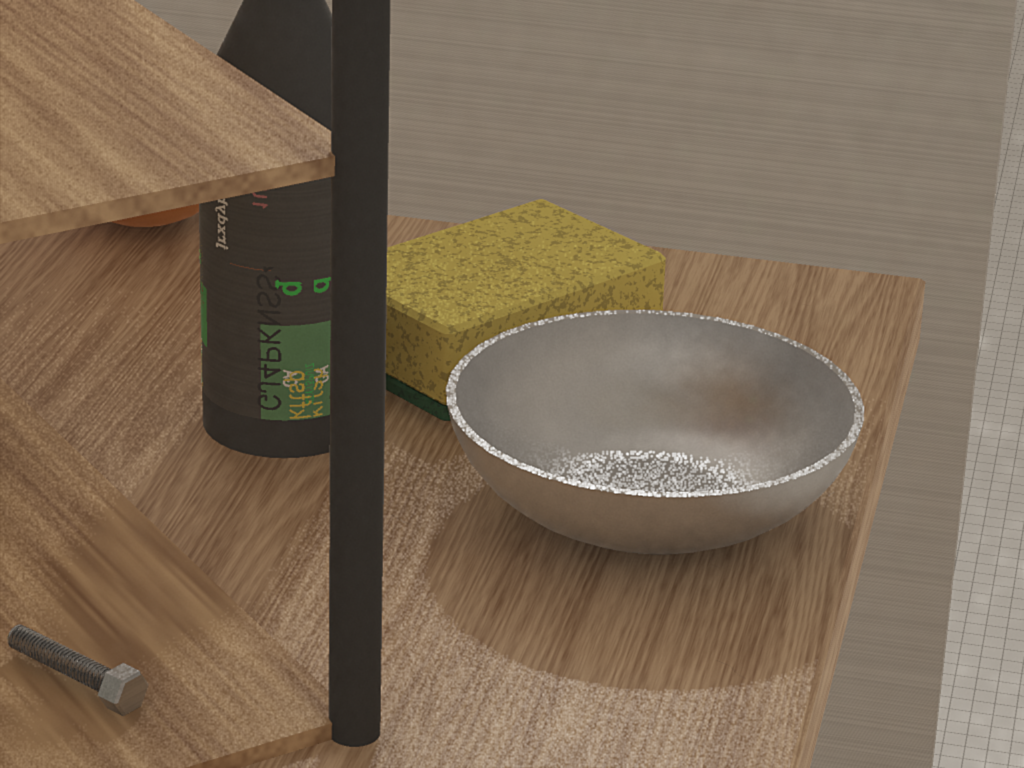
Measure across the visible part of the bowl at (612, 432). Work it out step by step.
True span: about 13.4 cm
Endpoints: (455, 432), (859, 432)
Span in the image = 859 - 455 = 404 px
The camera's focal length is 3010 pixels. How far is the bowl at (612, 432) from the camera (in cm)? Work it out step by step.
Depth = focal length * true span / span in the image = 3010 * 13.4 / 404 = 99.8 cm
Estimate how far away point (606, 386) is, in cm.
107.1
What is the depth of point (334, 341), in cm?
83.6
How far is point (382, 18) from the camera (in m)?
0.794
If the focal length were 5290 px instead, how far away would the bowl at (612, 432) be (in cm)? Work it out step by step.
Depth = focal length * true span / span in the image = 5290 * 13.4 / 404 = 175.5 cm
